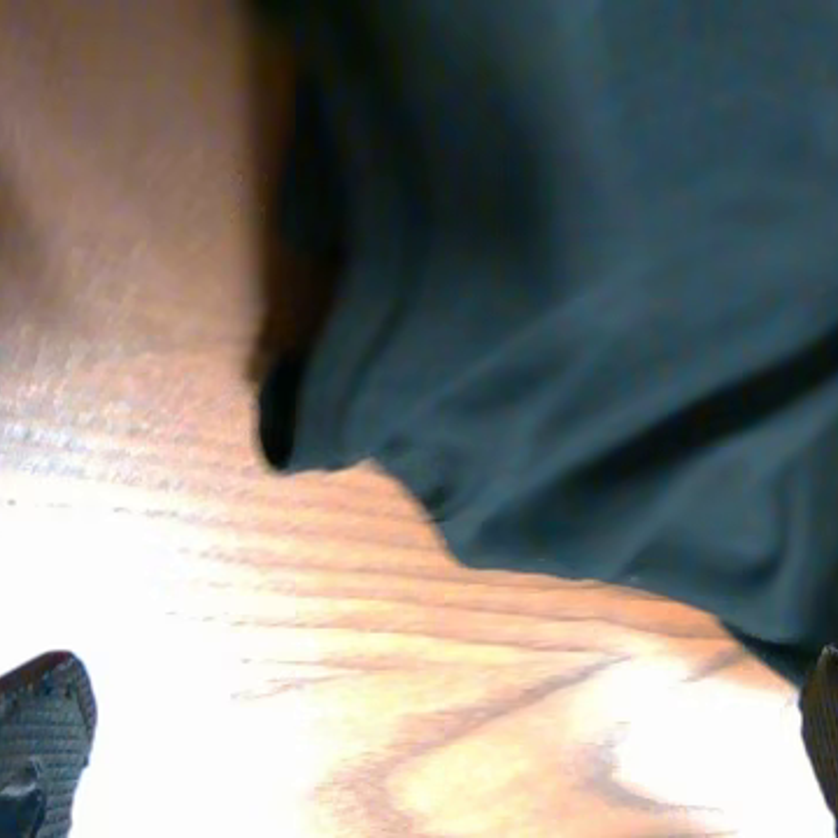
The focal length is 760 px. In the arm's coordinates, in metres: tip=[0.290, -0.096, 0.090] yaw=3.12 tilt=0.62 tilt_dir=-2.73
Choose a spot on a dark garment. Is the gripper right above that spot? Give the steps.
Dark garment: pixel (715, 350)
Spot straight below the gripper: (213, 488)
Gap right in the picture ≈ 0.173 m
Gap up in the picture ≈ 0.024 m
Picture right, in the arm's axes = (cos(yaw), sin(yaw)) = (cos(3.12), sin(3.12)) = (-1.000, 0.022)
Picture up, in the arm's axes = (-sin(yaw), cos(yaw)) = (-0.022, -1.000)
Move = gap right × picture right + gap up × picture up = 0.173 × (-1.000, 0.022) + 0.024 × (-0.022, -1.000) = (-0.174, -0.020) m
Target = tip + move = (0.290, -0.096) + (-0.174, -0.020) = (0.116, -0.116) m
Length of the move = √((-0.174)² + (-0.020)²) = 0.175 m
Lined up (within 0.02 m)? 0.175 ≥ 0.02, so no
